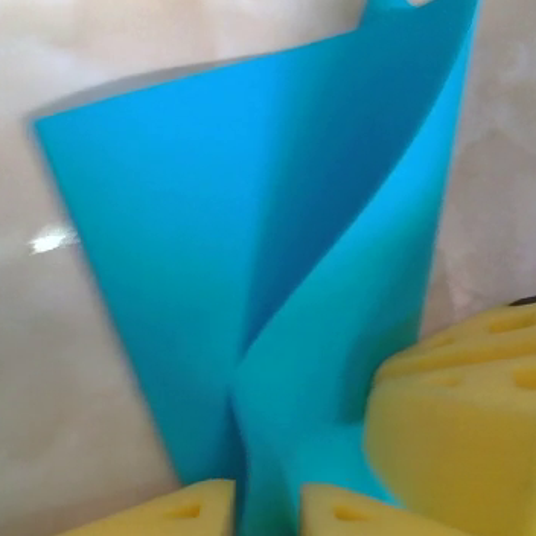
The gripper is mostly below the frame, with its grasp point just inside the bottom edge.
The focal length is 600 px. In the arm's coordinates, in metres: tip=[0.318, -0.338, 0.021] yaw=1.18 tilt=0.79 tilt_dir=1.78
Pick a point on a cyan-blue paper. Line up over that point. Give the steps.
Cyan-blue paper: at (253, 201)
Spot straight below the gripper: (256, 504)
Offset right in the image ≈ 0.000 m
Offset up in the image ≈ 0.048 m
Image right, in the arm's axes = (cos(yaw), sin(yaw)) = (cos(1.18), sin(1.18)) = (0.381, 0.925)
Image up, in the arm's axes = (-sin(yaw), cos(yaw)) = (-0.925, 0.381)
Move = offset right × image right + offset up × image up = 0.000 × (0.381, 0.925) + 0.048 × (-0.925, 0.381) = (-0.044, 0.018) m
Goal = tip + move = (0.318, -0.338) + (-0.044, 0.018) = (0.274, -0.320) m
Distance to move = √((-0.044)² + 0.018²) = 0.048 m
Lined up to begin with (within 0.02 m)? 0.048 ≥ 0.02, so no
